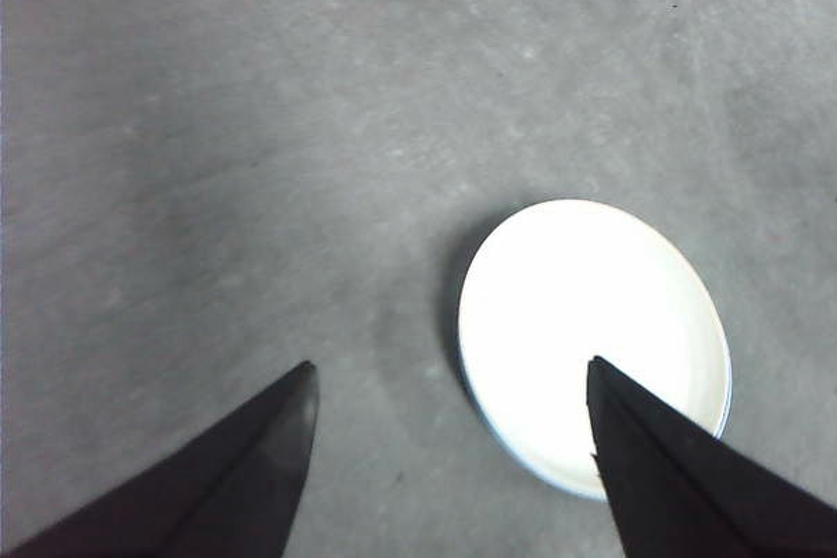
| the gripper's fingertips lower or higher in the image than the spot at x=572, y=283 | lower |
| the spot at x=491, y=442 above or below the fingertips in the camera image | below |
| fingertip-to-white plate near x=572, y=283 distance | 35.9 cm |
